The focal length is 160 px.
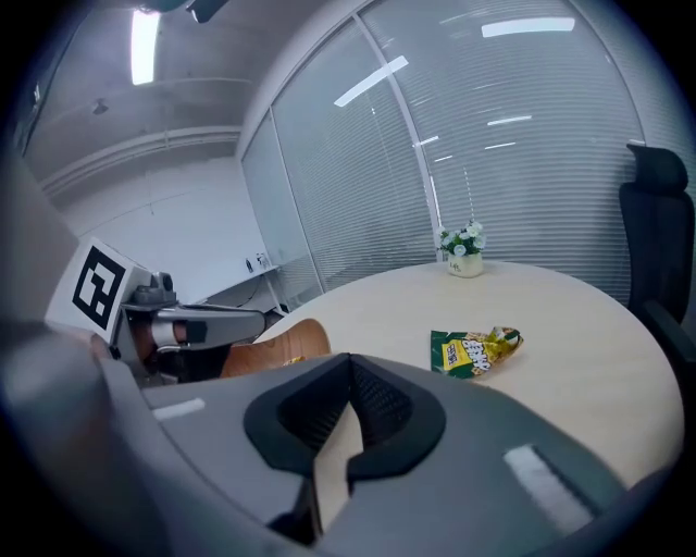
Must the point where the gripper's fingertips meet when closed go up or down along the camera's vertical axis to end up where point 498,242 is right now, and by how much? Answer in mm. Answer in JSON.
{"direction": "up", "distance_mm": 188}

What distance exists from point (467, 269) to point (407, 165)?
56.1cm

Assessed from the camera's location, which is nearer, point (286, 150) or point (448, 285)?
point (448, 285)

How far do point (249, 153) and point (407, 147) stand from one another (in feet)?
6.785

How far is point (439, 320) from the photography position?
0.338 metres

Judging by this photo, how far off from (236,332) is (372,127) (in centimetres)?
103.6

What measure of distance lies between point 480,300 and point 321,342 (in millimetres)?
385

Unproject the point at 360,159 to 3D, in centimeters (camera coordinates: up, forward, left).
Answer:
(65.6, 82.9, -5.6)

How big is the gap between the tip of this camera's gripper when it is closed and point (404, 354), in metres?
0.226

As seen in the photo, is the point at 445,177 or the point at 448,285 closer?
the point at 448,285

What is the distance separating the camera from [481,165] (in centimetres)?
48.6

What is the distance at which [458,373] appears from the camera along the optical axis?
0.198 m

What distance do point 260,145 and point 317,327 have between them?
2.102 meters

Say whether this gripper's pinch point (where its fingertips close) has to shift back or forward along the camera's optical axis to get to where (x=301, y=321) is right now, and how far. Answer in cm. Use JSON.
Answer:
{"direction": "forward", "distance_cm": 21.6}

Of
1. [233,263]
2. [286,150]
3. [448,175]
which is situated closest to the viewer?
[448,175]

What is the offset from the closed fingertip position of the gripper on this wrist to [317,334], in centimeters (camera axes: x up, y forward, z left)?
(-5.8, 18.3, 5.5)

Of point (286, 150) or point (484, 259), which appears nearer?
point (484, 259)

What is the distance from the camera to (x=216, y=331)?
0.376 feet

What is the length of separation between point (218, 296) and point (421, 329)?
91.68 inches

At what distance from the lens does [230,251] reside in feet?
6.306

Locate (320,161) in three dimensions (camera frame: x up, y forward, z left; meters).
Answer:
(0.786, 1.008, 0.212)

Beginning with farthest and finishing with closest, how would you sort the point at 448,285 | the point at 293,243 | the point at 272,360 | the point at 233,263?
the point at 233,263 > the point at 293,243 > the point at 448,285 > the point at 272,360

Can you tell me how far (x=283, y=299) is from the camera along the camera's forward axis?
93.49 inches

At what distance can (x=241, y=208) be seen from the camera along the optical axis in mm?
1978

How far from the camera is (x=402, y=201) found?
2.551 feet

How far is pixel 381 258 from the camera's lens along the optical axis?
994 millimetres

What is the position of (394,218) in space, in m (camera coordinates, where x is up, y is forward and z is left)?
(0.301, 0.844, -0.234)
